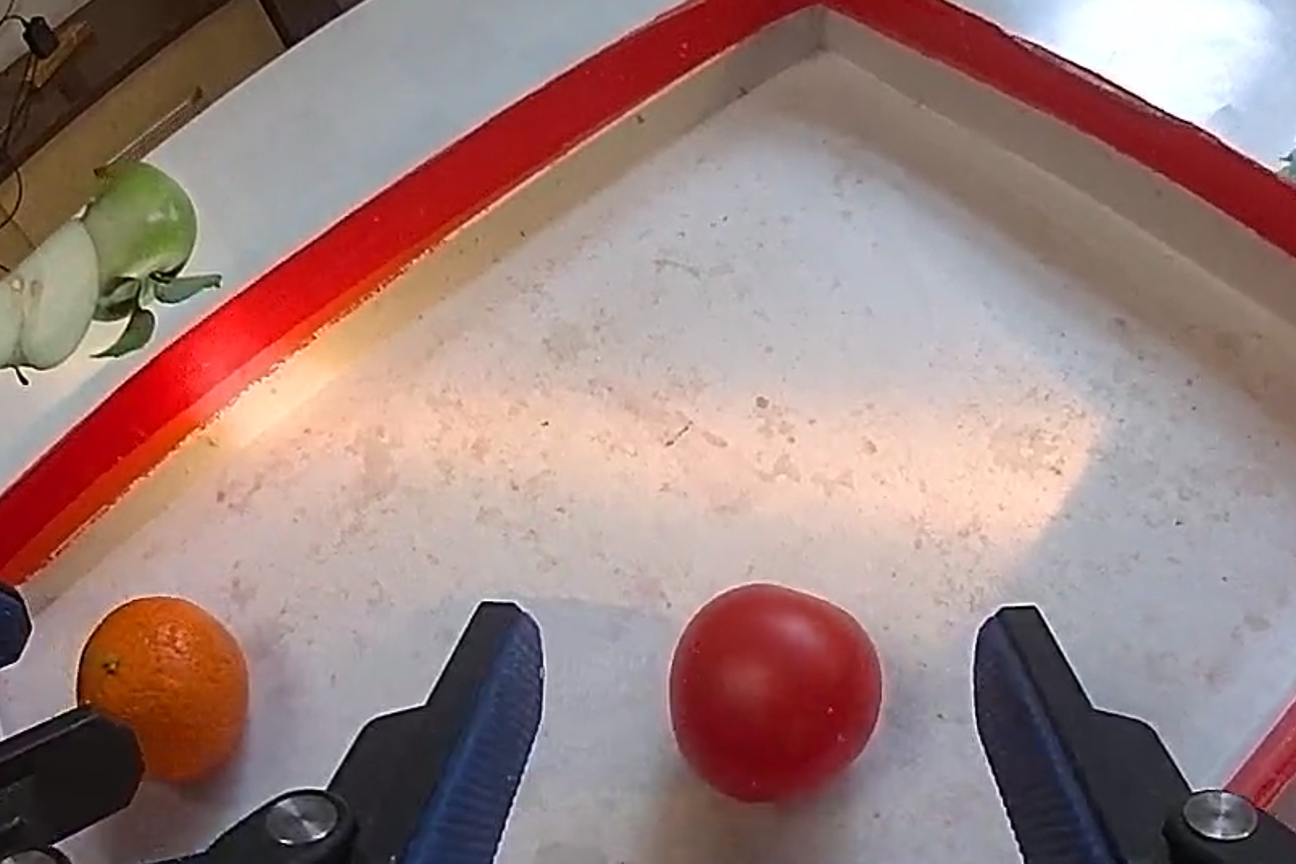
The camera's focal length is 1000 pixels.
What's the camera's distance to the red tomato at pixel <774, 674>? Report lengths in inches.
5.3in, roughly.
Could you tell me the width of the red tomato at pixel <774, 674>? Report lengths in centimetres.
Close to 3.1cm.
